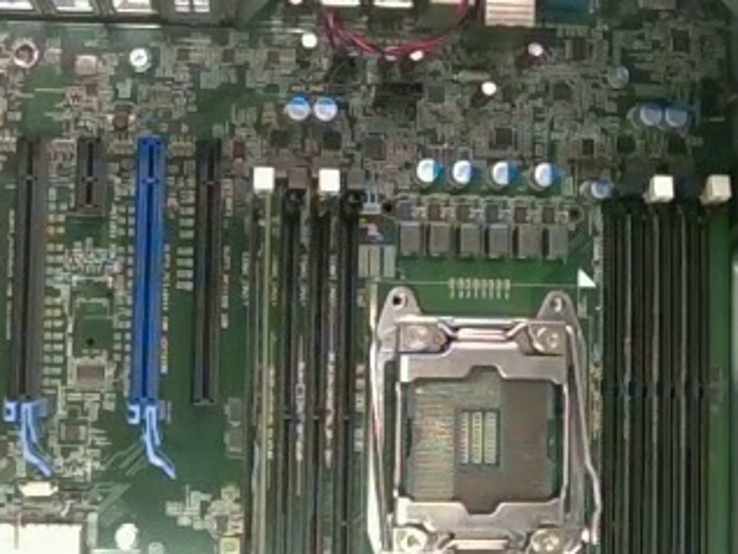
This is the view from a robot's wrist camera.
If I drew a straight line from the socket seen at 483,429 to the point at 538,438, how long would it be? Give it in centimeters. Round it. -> ~2 cm
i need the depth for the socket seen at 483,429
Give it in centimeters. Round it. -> Approximately 33 cm.
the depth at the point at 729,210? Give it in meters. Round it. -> It's 0.35 m away.
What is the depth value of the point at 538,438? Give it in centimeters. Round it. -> I'd say 33 cm.
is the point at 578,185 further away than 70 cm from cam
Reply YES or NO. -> NO
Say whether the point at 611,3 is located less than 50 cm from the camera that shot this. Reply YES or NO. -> YES
